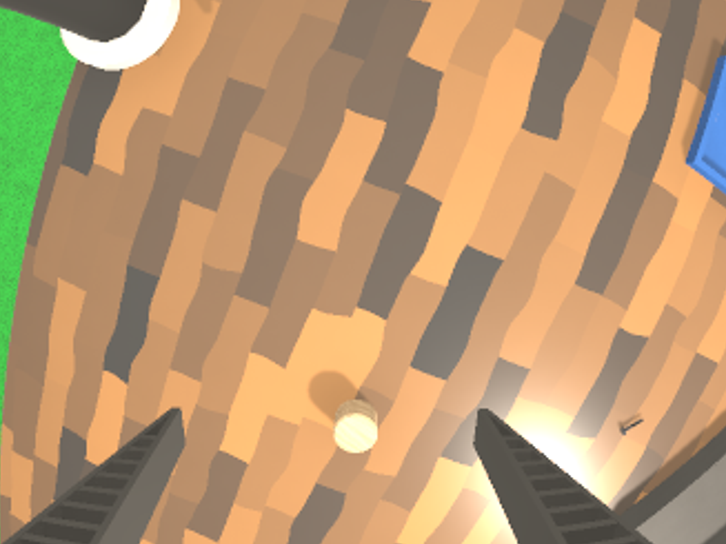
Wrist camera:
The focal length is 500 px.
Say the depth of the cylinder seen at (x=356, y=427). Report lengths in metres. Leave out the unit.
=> 0.321
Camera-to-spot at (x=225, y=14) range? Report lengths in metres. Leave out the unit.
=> 0.300
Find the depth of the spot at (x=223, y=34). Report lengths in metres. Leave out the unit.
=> 0.303
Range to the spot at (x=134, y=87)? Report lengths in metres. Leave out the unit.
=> 0.308
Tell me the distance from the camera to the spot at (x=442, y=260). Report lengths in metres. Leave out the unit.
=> 0.328
